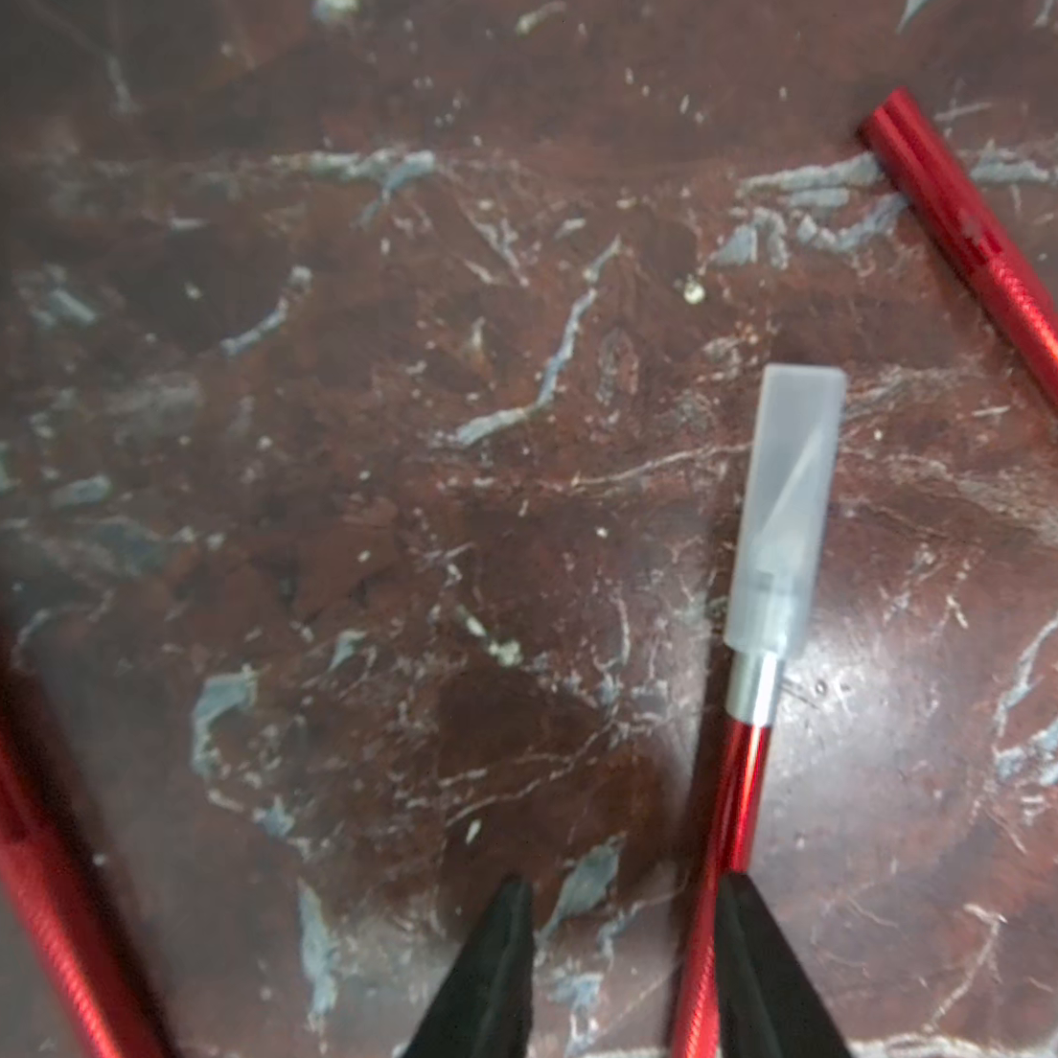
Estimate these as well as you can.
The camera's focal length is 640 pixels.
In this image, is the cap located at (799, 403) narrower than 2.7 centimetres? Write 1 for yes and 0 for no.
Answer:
1
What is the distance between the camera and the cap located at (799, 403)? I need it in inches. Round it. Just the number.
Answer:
4
